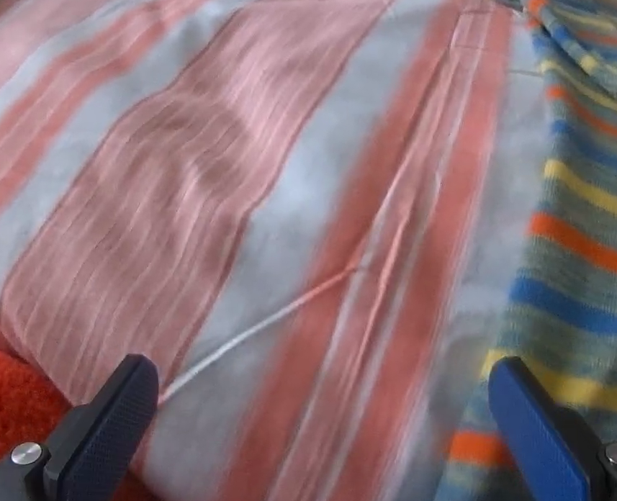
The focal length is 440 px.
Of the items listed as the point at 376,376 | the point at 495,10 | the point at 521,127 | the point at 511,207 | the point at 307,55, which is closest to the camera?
the point at 376,376

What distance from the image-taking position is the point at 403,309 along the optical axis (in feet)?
0.491

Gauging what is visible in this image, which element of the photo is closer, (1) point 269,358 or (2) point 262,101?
(1) point 269,358

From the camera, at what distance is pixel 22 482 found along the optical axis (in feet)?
0.188

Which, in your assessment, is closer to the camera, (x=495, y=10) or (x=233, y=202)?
(x=233, y=202)

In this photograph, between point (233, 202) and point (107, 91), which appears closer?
point (233, 202)

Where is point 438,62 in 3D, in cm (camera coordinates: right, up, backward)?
(7.0, 10.2, -21.8)

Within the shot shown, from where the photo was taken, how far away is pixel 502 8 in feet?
0.848

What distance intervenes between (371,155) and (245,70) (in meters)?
0.085

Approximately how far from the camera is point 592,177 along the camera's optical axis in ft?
0.562

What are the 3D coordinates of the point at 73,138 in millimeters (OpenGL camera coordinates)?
(-113, 53, -188)

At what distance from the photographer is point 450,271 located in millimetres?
156

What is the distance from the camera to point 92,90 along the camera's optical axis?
20.6cm

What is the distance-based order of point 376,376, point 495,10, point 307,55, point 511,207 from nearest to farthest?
1. point 376,376
2. point 511,207
3. point 307,55
4. point 495,10

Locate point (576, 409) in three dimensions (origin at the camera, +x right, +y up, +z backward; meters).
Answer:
(0.093, -0.056, -0.128)

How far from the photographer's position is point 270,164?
18.1 cm

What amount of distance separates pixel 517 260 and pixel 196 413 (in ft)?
0.421

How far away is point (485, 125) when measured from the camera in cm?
19.3

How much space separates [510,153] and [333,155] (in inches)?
3.20

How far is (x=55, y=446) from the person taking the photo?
0.229 feet

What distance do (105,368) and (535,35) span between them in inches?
11.76

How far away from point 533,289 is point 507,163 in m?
0.063

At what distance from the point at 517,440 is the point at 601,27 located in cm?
32.4
